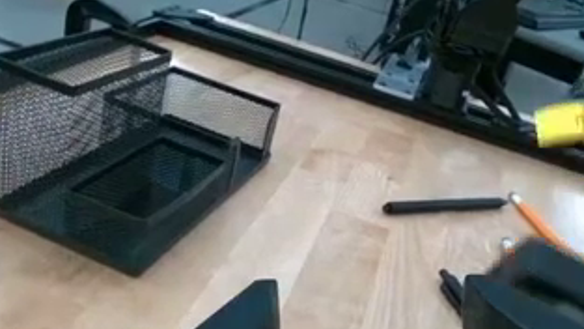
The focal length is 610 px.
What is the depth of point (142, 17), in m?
0.69
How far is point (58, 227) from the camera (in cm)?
35.0
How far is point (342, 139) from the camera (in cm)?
58.3
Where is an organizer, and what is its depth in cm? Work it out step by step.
Position in the image: (129, 139)
Edges: (71, 246), (159, 48)
Size in pixels = sqrt((159 - 71)**2 + (246 - 48)**2) = 217 px
Actual size ~ 13.8 cm
Depth = focal length * actual size / size in pixels = 610 * 13.8 / 217 = 38.8 cm
